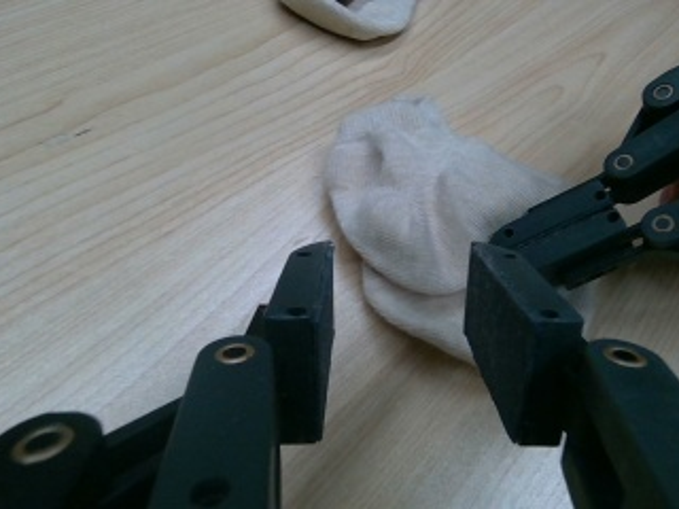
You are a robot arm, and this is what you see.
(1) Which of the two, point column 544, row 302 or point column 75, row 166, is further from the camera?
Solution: point column 75, row 166
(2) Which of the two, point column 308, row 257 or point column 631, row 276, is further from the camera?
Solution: point column 631, row 276
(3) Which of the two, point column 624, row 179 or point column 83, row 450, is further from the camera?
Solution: point column 624, row 179
